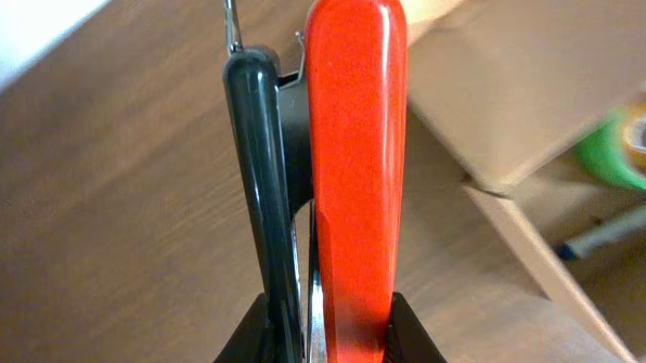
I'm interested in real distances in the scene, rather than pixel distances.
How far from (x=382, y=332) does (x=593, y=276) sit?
0.32 meters

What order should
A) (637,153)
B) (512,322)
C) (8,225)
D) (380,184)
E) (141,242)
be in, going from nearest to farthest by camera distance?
(380,184), (637,153), (512,322), (141,242), (8,225)

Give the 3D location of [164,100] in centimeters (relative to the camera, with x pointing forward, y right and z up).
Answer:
(34.9, -15.5, 8.0)

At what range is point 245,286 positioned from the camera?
0.35 meters

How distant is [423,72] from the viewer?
230mm

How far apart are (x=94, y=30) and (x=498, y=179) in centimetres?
39.3

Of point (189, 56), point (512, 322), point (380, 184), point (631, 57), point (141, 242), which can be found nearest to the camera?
point (380, 184)

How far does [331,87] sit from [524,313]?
13.38 inches

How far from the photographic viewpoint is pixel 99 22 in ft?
1.16

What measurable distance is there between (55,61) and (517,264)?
49.1 centimetres

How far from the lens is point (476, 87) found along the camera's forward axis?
213mm

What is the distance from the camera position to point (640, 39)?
0.646 feet

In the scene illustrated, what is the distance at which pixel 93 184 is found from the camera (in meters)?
0.37

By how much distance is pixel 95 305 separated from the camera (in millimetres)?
381

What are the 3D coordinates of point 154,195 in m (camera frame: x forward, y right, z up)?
(0.359, -0.170, -0.014)

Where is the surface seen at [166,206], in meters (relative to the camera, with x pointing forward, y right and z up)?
(0.358, -0.157, -0.025)

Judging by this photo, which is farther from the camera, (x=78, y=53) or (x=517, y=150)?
(x=78, y=53)

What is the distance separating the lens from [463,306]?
1.041ft

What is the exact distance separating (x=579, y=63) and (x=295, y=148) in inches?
8.52

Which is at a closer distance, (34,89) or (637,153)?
(637,153)

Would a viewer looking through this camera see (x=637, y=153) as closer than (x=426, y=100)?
No

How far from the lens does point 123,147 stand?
361 millimetres

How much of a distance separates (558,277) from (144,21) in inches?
16.26
